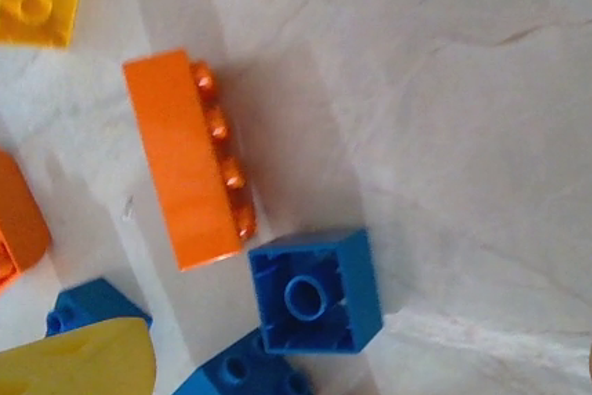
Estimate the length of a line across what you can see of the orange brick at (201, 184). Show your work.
True size ≈ 6.3 cm
Opposite edges: (163, 52), (223, 258)
Size in pixels = √((223 - 163)² + (258 - 52)²) = 215 px
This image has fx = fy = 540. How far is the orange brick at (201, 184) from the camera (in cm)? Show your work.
Depth = focal length × true size / size in pixels = 540 × 6.3 / 215 = 15.8 cm
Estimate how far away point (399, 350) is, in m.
0.170
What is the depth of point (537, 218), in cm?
14.9
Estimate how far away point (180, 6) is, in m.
0.194
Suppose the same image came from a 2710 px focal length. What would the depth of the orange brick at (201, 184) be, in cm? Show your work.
Depth = focal length × true size / size in pixels = 2710 × 6.3 / 215 = 79.4 cm
